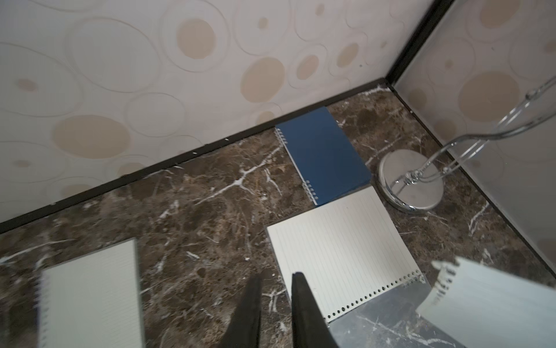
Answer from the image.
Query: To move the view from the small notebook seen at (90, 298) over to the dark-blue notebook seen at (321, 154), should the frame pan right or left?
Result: Right.
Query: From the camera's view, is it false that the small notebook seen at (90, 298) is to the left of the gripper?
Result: No.
